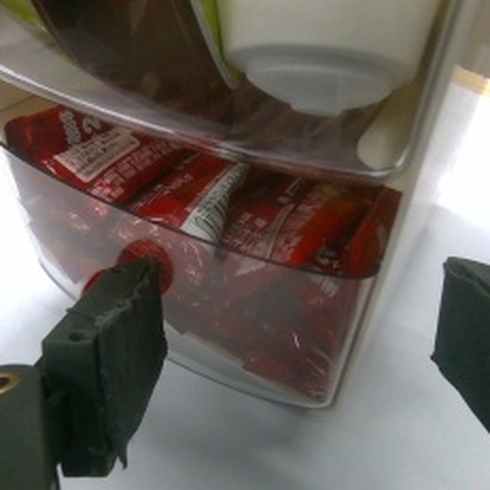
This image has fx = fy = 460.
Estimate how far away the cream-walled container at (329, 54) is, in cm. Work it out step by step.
True size ~ 3.2 cm
Edges: (228, 58), (421, 58)
Size in the image = 421 - 228 = 193 px
Distance from the camera = focal length * true size / size in the image = 460 * 3.2 / 193 = 7.6 cm
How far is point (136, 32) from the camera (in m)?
0.080
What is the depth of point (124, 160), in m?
0.144
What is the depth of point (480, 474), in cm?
14.7
